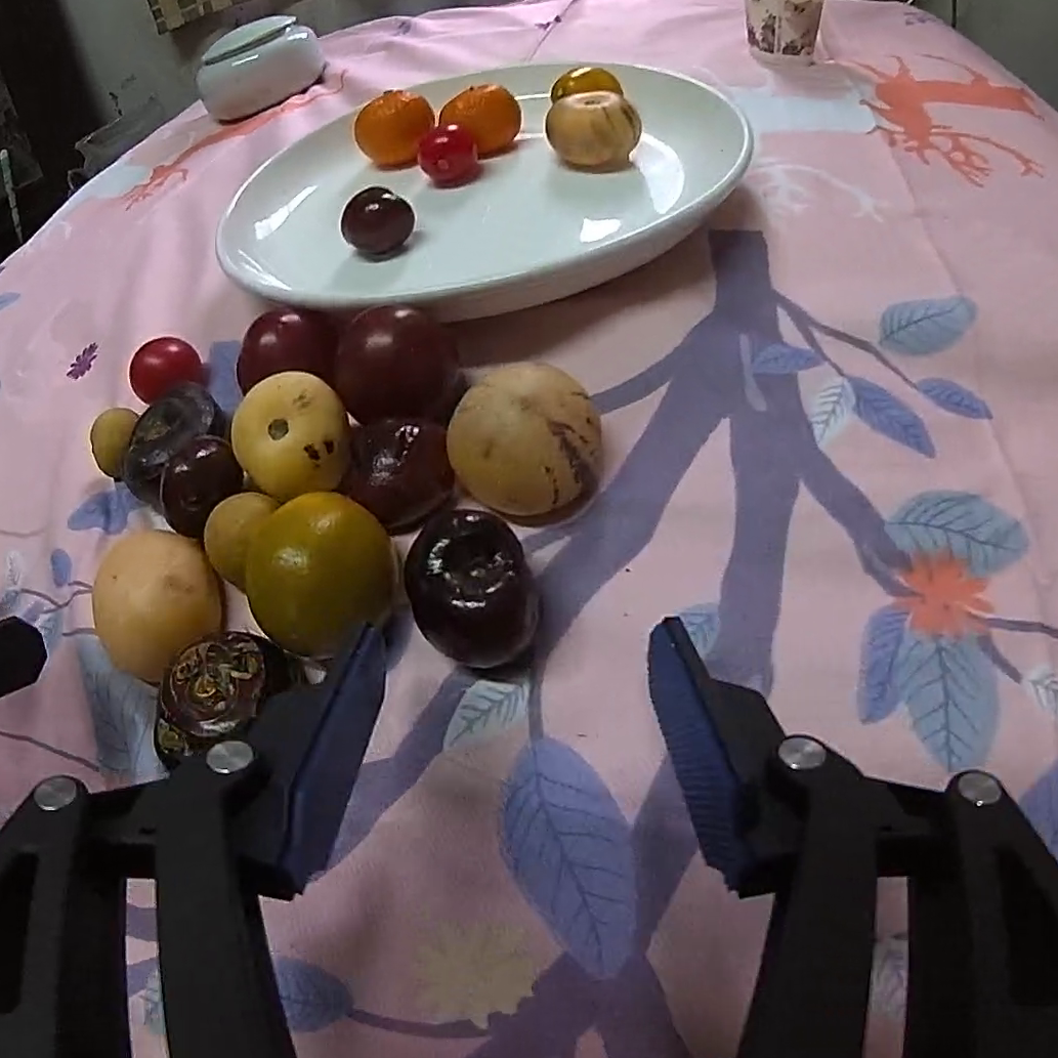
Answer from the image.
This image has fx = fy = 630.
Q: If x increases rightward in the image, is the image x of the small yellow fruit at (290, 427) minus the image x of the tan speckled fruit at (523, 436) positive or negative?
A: Negative
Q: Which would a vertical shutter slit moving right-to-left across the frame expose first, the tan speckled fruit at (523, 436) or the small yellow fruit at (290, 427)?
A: The tan speckled fruit
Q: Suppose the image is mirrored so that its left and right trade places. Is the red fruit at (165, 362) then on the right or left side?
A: Right
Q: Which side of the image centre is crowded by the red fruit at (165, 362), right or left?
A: Left
